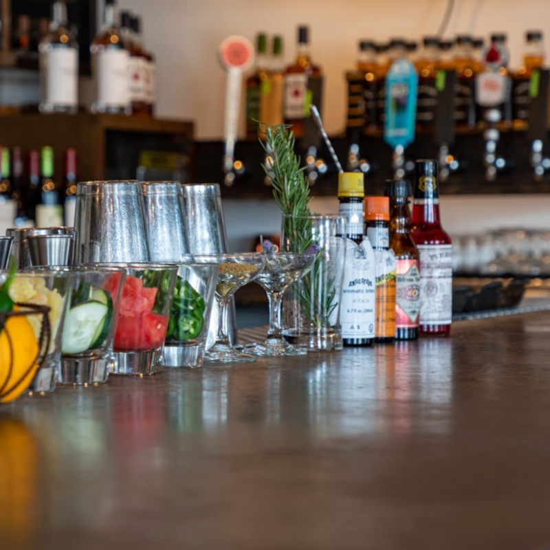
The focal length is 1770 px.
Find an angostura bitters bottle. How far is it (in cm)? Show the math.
Position in the image: (356, 265)
Edges: (351, 172), (361, 346)
Size in the image = sqrt((361 - 351)**2 + (346 - 172)**2) = 174 px
Real size ~ 17.3 cm
Distance from the camera = focal length * real size / size in the image = 1770 * 17.3 / 174 = 176.0 cm
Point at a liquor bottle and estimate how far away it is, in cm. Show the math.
Position in the image: (432, 252)
Edges: (425, 160), (438, 335)
Size in the image = sqrt((438 - 425)**2 + (335 - 160)**2) = 175 px
Real size ~ 18.6 cm
Distance from the camera = focal length * real size / size in the image = 1770 * 18.6 / 175 = 188.1 cm
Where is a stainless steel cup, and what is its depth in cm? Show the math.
Position in the image: (207, 240)
Edges: (199, 183), (232, 344)
Size in the image = sqrt((232 - 199)**2 + (344 - 183)**2) = 164 px
Real size ~ 16.6 cm
Distance from the camera = focal length * real size / size in the image = 1770 * 16.6 / 164 = 179.2 cm
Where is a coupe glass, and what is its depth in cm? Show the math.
Position in the image: (224, 294)
Edges: (224, 362), (232, 254)
Size in the image = sqrt((232 - 224)**2 + (362 - 254)**2) = 108 px
Real size ~ 10.0 cm
Distance from the camera = focal length * real size / size in the image = 1770 * 10.0 / 108 = 163.9 cm
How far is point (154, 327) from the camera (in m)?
1.532
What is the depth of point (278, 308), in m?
1.722
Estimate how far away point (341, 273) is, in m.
1.735
